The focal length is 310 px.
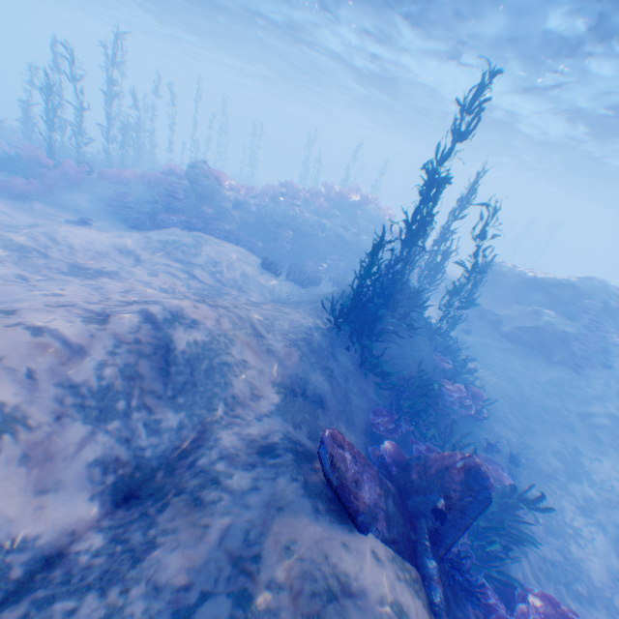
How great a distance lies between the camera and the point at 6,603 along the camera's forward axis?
2.95 metres

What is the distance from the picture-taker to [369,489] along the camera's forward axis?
4641 millimetres

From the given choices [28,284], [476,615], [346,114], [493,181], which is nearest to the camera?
[476,615]

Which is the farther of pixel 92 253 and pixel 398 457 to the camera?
pixel 92 253

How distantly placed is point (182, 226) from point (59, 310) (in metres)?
10.6

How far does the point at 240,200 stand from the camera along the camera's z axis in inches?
707

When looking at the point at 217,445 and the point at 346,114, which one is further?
the point at 346,114

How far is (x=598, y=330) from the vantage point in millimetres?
13258

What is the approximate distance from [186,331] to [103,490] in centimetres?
251

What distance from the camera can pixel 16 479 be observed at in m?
3.39

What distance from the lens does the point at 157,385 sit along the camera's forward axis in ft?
15.8

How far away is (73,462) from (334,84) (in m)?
38.8

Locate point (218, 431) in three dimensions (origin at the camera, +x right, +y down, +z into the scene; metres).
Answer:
(-1.40, 1.87, 4.74)

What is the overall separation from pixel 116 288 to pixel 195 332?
13.8 ft

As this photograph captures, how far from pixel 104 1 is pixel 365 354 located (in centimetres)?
4528

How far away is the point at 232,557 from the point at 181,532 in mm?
710

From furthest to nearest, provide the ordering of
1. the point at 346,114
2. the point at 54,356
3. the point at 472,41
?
the point at 346,114
the point at 472,41
the point at 54,356

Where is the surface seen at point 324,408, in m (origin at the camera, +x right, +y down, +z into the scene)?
(0.33, 2.20, 6.87)

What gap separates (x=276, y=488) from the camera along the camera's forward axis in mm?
4016

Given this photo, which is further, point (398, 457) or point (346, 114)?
point (346, 114)

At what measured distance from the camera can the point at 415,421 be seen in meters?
8.59

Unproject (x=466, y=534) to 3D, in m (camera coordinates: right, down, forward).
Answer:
(3.69, 5.28, 7.26)

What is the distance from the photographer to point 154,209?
14.2 m
